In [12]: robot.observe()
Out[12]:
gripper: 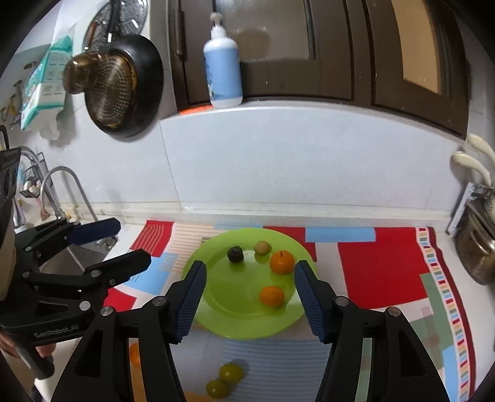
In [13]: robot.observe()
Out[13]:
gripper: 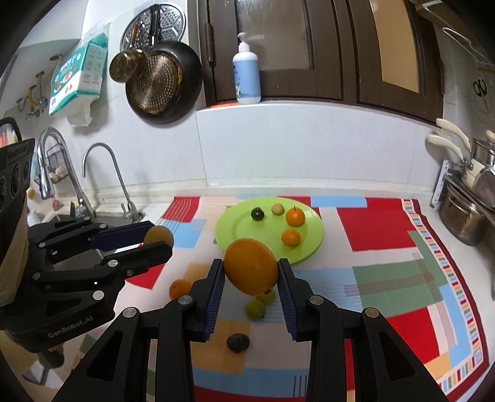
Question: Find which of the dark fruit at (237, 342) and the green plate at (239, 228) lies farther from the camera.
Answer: green plate

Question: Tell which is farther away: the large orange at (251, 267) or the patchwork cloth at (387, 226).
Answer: patchwork cloth

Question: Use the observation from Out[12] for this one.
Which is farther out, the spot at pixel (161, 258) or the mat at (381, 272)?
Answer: spot at pixel (161, 258)

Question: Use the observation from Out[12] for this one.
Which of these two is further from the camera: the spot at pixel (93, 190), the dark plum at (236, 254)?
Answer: spot at pixel (93, 190)

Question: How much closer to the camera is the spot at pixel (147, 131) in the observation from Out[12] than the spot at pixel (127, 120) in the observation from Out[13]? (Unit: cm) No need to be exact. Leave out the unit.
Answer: 10

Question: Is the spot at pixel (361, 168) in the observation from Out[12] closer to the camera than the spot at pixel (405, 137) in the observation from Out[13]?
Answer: yes

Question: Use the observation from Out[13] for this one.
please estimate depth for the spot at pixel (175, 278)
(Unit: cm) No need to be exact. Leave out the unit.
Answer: 30

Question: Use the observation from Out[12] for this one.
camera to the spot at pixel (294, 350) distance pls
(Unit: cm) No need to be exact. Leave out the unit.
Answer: 20

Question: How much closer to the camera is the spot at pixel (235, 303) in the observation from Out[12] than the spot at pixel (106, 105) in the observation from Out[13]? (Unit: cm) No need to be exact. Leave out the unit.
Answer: 12

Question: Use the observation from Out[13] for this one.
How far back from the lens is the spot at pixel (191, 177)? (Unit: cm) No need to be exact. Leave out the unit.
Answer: 51

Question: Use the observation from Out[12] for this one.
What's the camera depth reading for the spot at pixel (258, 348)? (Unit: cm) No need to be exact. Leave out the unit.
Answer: 21

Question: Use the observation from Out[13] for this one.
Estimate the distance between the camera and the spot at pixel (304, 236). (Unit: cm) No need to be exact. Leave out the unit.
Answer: 36

